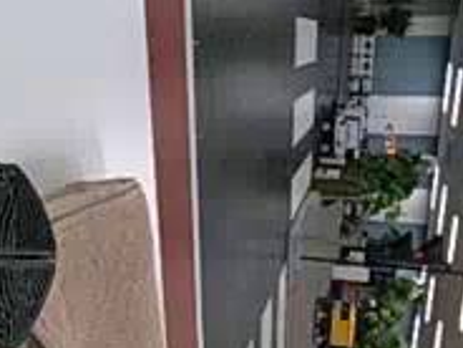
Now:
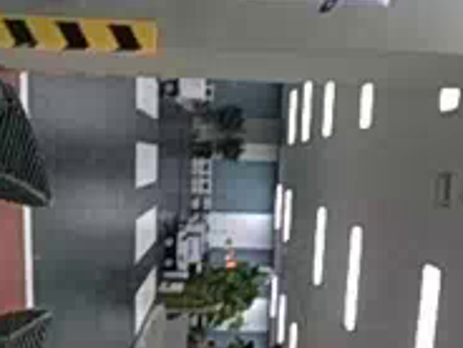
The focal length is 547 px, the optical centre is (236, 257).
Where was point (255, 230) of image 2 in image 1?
[418, 115]
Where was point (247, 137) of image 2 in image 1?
[417, 9]
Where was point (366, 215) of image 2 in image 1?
out of view
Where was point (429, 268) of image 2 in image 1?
out of view
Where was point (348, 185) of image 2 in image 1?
out of view
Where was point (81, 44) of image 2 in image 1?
out of view
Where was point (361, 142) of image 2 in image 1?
out of view
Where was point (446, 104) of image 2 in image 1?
out of view
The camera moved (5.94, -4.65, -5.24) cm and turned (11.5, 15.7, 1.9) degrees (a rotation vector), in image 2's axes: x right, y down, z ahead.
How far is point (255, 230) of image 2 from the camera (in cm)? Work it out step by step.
Match in image 1: (418, 115)
Lens distortion: small
Without the rotation = (418, 115) rotated by (-11.5, -15.7, -1.9) degrees = (256, 229)
Disparity in x = 256 − 255 = 1 px, too small to triangulate
Depth by eye ≈ 1448.3 cm
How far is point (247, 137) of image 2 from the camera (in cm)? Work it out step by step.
Match in image 1: (417, 9)
Lens distortion: small
Without the rotation = (417, 9) rotated by (-11.5, -15.7, -1.9) degrees = (249, 138)
Disparity in x = 249 − 247 = 2 px, too small to triangulate
Depth by eye ≈ 1414.8 cm
